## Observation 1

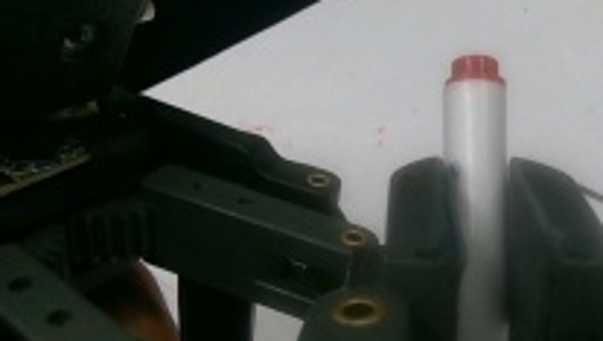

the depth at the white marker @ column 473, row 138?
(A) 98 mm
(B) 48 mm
A
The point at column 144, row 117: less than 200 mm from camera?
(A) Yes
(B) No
A
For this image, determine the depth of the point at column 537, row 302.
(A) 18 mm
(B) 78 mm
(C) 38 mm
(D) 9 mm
B
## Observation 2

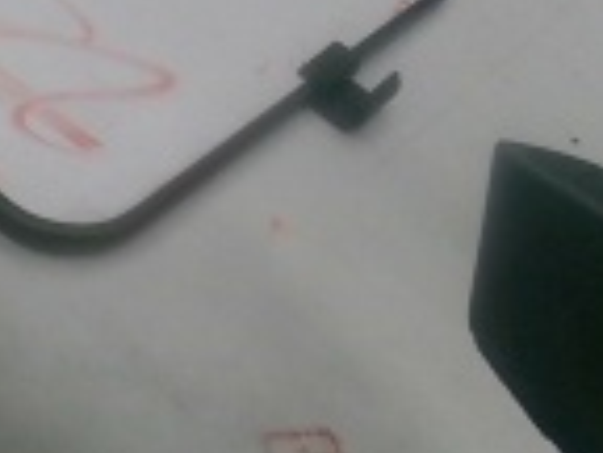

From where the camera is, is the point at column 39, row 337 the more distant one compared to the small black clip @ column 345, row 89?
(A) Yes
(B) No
B
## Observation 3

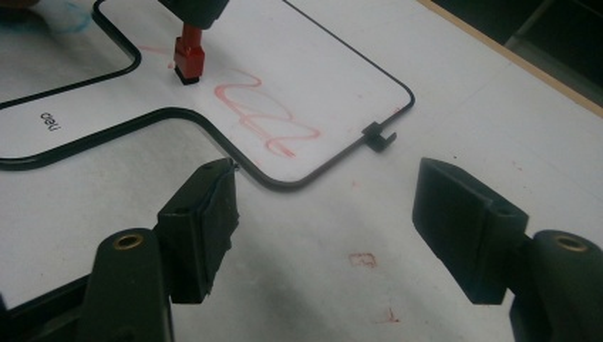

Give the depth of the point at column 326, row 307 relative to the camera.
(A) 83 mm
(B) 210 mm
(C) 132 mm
C
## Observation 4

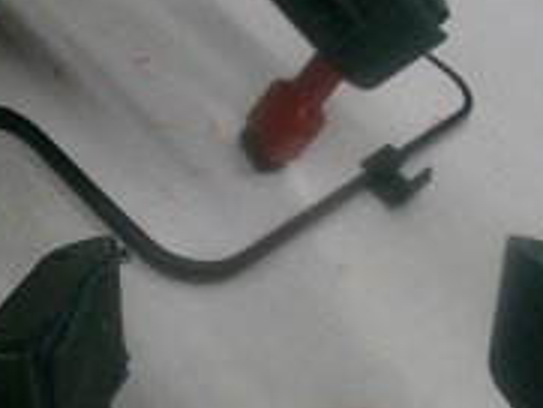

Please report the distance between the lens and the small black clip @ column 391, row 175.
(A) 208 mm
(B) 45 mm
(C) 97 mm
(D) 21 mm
A
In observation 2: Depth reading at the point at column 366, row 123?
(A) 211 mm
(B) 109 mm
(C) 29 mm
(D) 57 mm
A
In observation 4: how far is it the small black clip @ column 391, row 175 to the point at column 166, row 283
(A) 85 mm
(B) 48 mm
A
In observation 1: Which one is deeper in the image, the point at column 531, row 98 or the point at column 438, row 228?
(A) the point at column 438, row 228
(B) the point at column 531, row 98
B
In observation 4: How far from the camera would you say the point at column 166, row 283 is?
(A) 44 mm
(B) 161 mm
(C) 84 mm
B
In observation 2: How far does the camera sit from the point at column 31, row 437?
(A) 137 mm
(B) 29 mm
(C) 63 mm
A
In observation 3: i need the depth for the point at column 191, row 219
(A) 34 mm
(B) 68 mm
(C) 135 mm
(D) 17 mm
B
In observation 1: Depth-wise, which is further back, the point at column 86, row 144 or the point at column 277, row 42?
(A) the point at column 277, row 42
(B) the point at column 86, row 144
A
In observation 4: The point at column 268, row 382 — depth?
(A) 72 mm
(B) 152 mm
B
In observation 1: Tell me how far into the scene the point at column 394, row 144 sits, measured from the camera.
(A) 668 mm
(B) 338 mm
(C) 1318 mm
B
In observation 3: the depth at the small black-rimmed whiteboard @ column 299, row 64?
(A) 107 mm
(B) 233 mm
B
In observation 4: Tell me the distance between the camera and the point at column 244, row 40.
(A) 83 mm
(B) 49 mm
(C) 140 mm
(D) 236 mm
D
